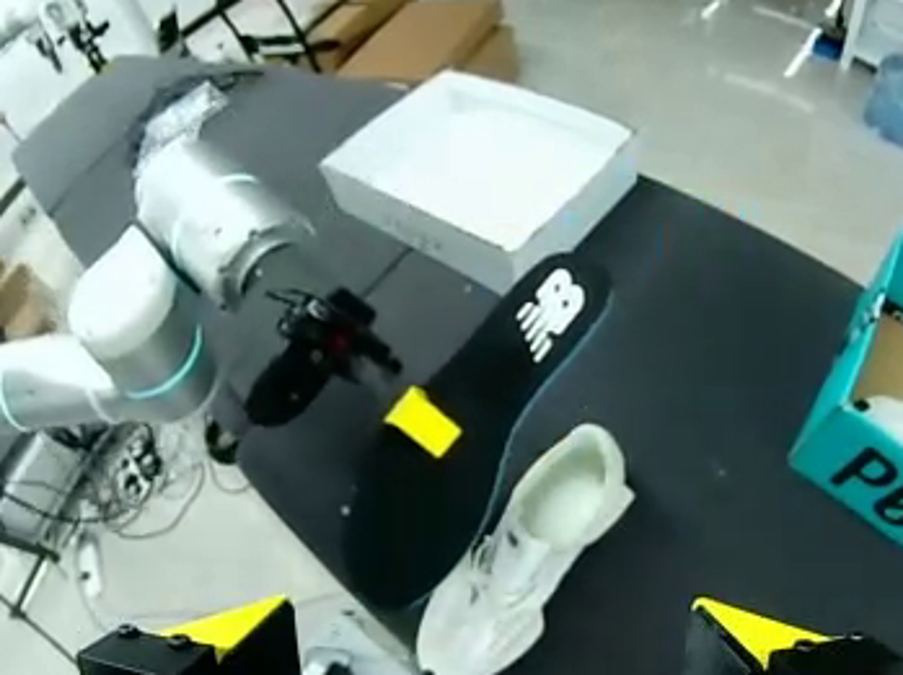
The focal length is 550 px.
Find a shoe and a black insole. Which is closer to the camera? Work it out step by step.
Shoe: pixel (482, 619), depth: about 45.9 cm
Black insole: pixel (420, 510), depth: about 32.7 cm
Compare the depths: 32.7 < 45.9
Closer: black insole
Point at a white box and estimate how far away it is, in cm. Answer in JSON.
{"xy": [487, 174], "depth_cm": 80.7}
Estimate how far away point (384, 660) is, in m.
1.154
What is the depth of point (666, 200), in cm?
73.7
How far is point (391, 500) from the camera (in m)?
0.333
